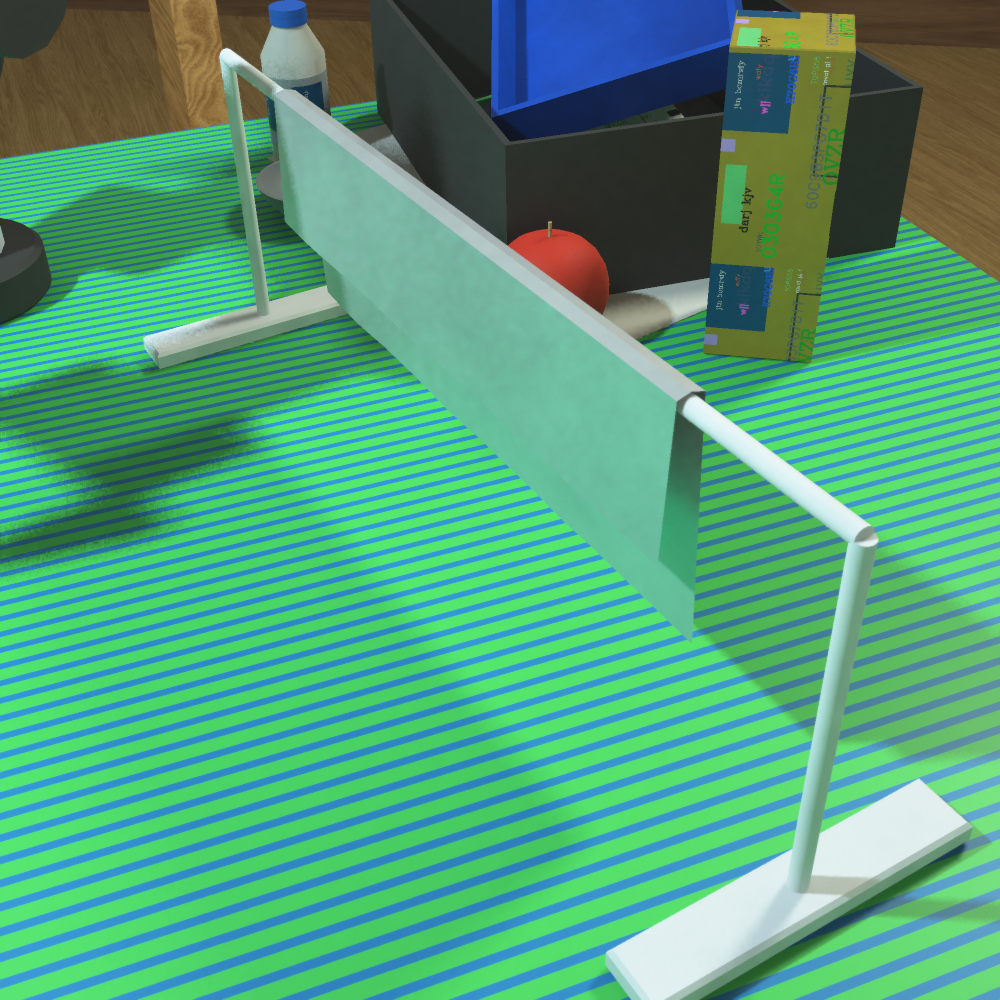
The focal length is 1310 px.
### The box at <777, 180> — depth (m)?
0.769m

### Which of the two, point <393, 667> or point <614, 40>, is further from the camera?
point <614, 40>

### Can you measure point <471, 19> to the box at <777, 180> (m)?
0.511m

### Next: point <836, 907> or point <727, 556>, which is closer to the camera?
point <836, 907>

